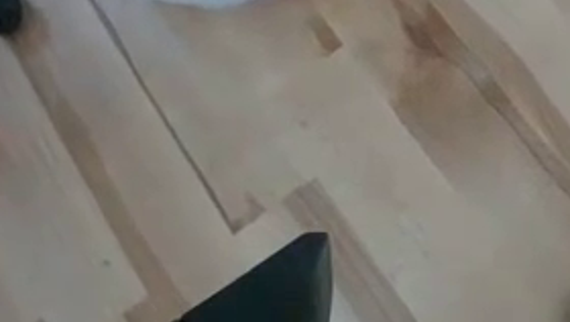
How much farther off is the point at (70, 58) than the point at (487, 86)? Use millimeters. Use a full sentence. Along the optical axis, the point at (70, 58) lies beyond the point at (487, 86) by 63 mm.
distance the point at (49, 109) and the point at (43, 314)
Use millimeters. Use a full sentence. The actual distance between the point at (49, 109) and the point at (43, 314) is close to 95 mm.
Find the distance between the point at (269, 102) and the camera. Use millimeters. Use a full sentence. From the lens, the point at (269, 102) is about 311 mm away.
Please tell me whether the point at (78, 184) or the point at (418, 288) is farther from the camera. Use a full sentence. Of the point at (78, 184) and the point at (418, 288), the one farther from the camera is the point at (78, 184).
Are the camera and the point at (43, 314) less than 100 mm apart? True or false? false
What is the depth value of the point at (49, 109)? Use millimeters. Use a full sentence. Seen from the camera, the point at (49, 109) lies at a depth of 342 mm.
